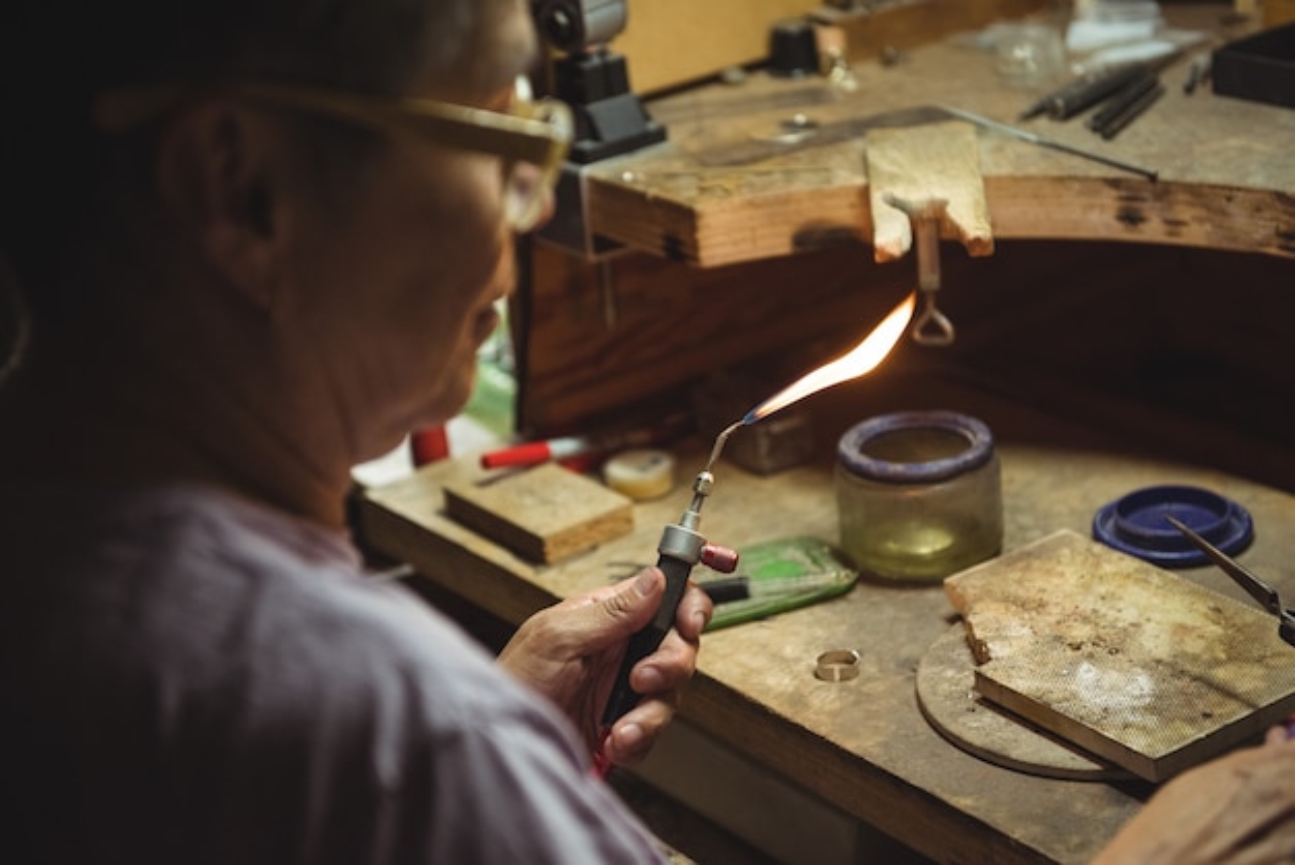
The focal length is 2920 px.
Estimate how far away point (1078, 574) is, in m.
1.491
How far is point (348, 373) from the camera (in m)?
1.096
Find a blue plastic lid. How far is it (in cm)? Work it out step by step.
Location: (1165, 539)
Edges: (1093, 524), (1252, 524)
Span in the image = 1252 - 1093 = 159 px
Real span ≈ 8.6 cm
Depth = focal length * real span / span in the image = 2920 * 8.6 / 159 = 157.9 cm
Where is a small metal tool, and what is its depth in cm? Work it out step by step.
Location: (1049, 143)
Edges: (944, 108), (1157, 176)
Span in the image = sqrt((1157 - 944)^2 + (176 - 108)^2) = 224 px
Real span ≈ 12.6 cm
Depth = focal length * real span / span in the image = 2920 * 12.6 / 224 = 164.2 cm
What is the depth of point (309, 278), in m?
1.069
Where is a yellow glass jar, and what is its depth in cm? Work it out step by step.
Location: (919, 495)
Edges: (915, 580), (923, 412)
Span in the image = sqrt((923 - 915)^2 + (580 - 412)^2) = 168 px
Real span ≈ 9.0 cm
Depth = focal length * real span / span in the image = 2920 * 9.0 / 168 = 156.4 cm
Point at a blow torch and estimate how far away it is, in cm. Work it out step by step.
Location: (685, 530)
Edges: (598, 766), (909, 299)
Span in the image = sqrt((909 - 598)^2 + (766 - 299)^2) = 561 px
Real span ≈ 26.6 cm
Depth = focal length * real span / span in the image = 2920 * 26.6 / 561 = 138.5 cm
